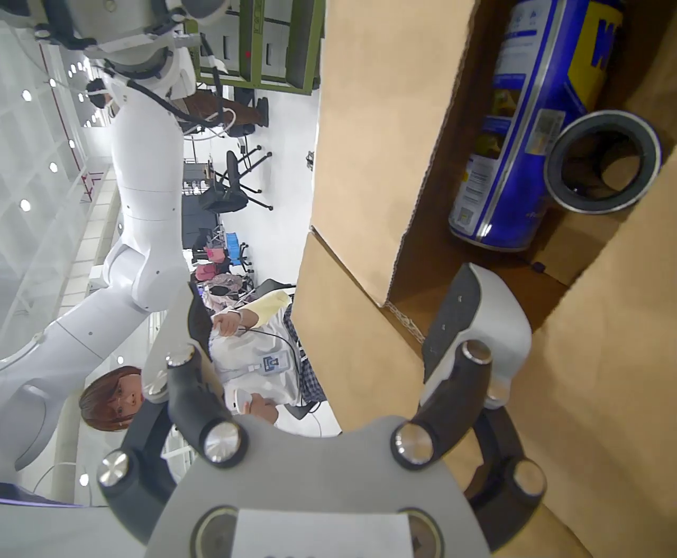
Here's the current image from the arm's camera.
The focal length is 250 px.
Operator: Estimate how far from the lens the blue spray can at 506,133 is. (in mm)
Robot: 147 millimetres
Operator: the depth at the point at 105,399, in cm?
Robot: 82 centimetres
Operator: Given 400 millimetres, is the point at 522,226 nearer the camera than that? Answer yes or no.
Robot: Yes
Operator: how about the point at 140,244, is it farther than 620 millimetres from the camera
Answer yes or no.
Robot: No
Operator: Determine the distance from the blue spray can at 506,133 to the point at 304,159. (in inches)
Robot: 79 inches
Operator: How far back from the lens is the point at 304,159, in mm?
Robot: 1971 millimetres
